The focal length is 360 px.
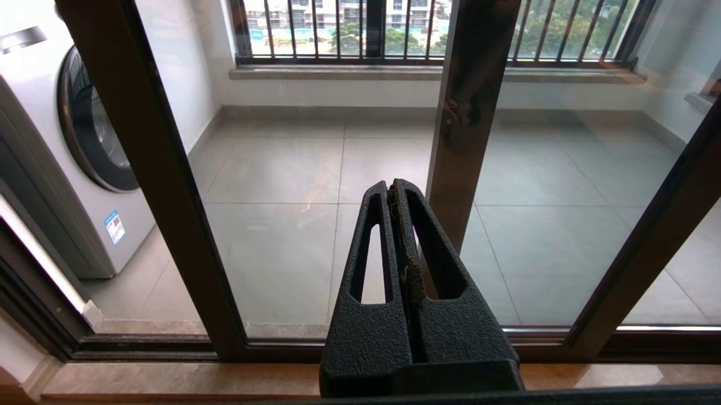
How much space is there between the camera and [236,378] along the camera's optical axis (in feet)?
3.247

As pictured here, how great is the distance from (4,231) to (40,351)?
37.7 cm

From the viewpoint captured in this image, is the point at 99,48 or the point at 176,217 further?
the point at 176,217

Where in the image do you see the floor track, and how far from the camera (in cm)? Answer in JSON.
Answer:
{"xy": [284, 351], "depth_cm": 98.2}

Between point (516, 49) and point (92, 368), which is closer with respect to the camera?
point (516, 49)

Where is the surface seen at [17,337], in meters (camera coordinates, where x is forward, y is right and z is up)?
(0.884, -0.853, -0.329)

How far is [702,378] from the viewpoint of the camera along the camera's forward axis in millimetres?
893

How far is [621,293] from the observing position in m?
0.693

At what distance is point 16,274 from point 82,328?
0.279 metres

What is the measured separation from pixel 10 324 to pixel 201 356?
1.472 feet

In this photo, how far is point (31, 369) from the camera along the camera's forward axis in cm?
92.8

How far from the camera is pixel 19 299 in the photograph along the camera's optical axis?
85.9 centimetres

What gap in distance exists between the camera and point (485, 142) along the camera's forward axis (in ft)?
1.761

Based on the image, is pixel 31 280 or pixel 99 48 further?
pixel 31 280

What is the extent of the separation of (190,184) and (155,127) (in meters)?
0.115

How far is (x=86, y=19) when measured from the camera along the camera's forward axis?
0.438 metres

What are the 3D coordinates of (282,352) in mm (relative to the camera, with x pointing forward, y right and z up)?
(982, -218, -403)

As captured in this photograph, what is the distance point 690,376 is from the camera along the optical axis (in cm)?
89.6
